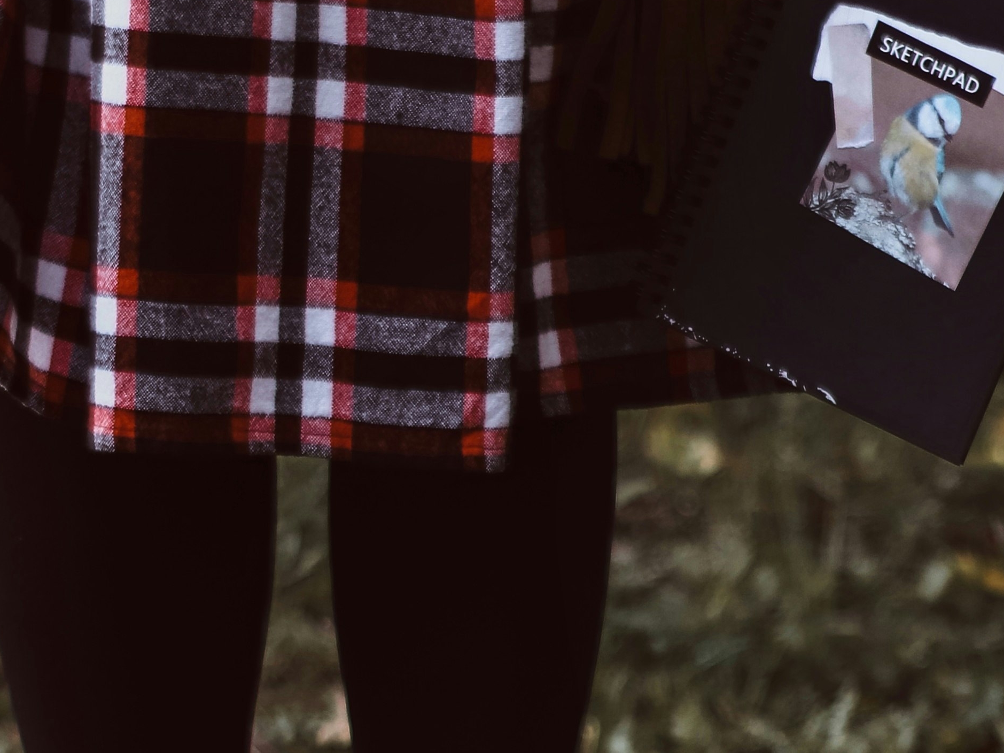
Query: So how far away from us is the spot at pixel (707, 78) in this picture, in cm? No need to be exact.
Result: approx. 129 cm
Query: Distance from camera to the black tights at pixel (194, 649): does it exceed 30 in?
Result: yes
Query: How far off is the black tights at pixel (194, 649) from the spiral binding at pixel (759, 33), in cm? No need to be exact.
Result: approx. 32 cm
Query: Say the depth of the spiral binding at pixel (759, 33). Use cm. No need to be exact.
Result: approx. 128 cm
